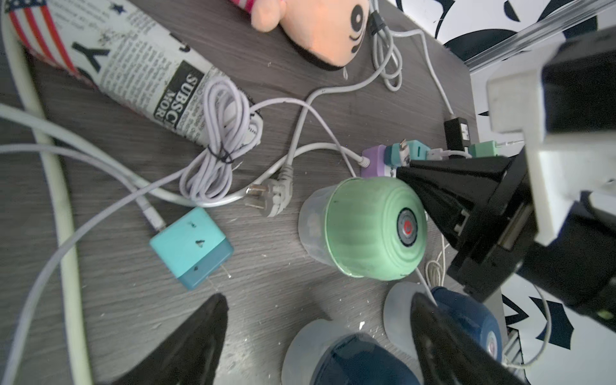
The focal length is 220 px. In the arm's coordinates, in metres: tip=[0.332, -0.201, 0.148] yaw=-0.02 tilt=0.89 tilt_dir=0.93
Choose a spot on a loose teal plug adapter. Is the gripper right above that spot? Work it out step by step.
Loose teal plug adapter: pixel (192, 246)
Where the gripper would land: (232, 270)
Error right in the picture ≈ -0.037 m
Error up in the picture ≈ 0.022 m
Picture right, in the arm's axes = (cos(yaw), sin(yaw)) = (cos(-0.02), sin(-0.02)) = (1.000, -0.020)
Picture up, in the arm's axes = (-sin(yaw), cos(yaw)) = (0.020, 1.000)
Move = error right * picture right + error up * picture up = -0.037 * (1.000, -0.020) + 0.022 * (0.020, 1.000) = (-0.037, 0.023) m
Goal = tip + move = (0.332, -0.201) + (-0.037, 0.023) = (0.295, -0.178) m
Distance to move = sqrt((-0.037)^2 + 0.023^2) = 0.044 m
Lined up (within 0.02 m)? 0.044 >= 0.02, so no
